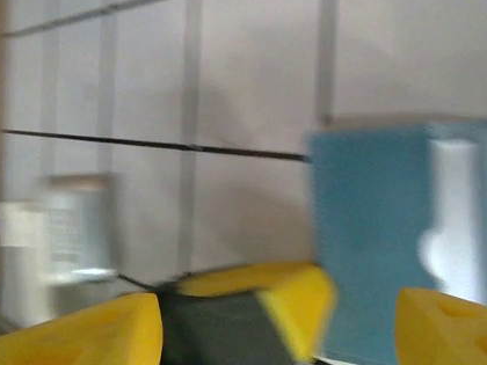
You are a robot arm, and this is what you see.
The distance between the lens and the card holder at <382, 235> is 19.7 centimetres.
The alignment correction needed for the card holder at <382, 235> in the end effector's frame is 4.8 centimetres right and 4.9 centimetres down.
